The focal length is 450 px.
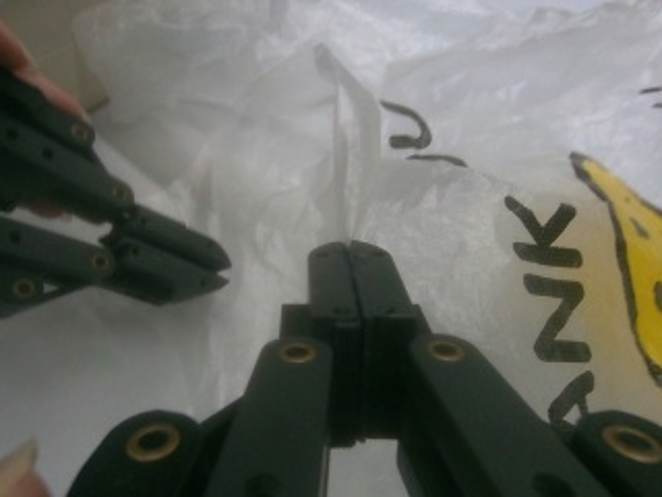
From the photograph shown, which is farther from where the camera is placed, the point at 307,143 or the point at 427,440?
the point at 307,143

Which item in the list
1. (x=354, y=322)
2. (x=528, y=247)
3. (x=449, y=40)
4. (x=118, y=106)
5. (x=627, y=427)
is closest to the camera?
(x=627, y=427)

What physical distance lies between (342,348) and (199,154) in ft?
0.586

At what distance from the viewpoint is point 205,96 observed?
252 millimetres

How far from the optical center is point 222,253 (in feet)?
0.587

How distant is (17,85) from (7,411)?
0.115m

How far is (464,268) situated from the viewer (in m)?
0.205

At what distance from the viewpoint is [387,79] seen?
269mm

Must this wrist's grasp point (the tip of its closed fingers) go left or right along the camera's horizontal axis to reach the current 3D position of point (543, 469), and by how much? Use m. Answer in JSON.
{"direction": "right", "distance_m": 0.020}

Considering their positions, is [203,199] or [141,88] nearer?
[203,199]

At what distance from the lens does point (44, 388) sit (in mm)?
162

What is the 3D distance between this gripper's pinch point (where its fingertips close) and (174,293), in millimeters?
80

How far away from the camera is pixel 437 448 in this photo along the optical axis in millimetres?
64

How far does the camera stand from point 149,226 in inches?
6.18

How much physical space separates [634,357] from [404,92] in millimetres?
175

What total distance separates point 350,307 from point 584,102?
243mm

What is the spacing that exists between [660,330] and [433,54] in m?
0.196

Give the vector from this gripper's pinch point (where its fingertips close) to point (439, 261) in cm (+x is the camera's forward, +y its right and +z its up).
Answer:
(9.0, 4.6, 0.3)

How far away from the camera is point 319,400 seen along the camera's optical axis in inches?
2.36

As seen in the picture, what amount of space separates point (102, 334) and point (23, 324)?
33mm

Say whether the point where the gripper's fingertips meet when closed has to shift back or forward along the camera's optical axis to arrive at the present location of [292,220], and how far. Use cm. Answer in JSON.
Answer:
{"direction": "forward", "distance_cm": 9.3}

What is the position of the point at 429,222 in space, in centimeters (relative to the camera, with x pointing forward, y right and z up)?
(21.5, 4.6, 1.2)

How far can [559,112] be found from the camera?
25.8 centimetres

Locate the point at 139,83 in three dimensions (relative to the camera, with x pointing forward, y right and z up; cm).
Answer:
(24.7, -10.8, 9.3)

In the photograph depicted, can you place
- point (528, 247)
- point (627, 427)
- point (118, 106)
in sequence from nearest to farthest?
point (627, 427)
point (528, 247)
point (118, 106)

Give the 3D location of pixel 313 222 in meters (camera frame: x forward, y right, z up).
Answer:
(0.206, -0.008, 0.012)

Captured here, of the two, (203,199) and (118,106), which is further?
(118,106)
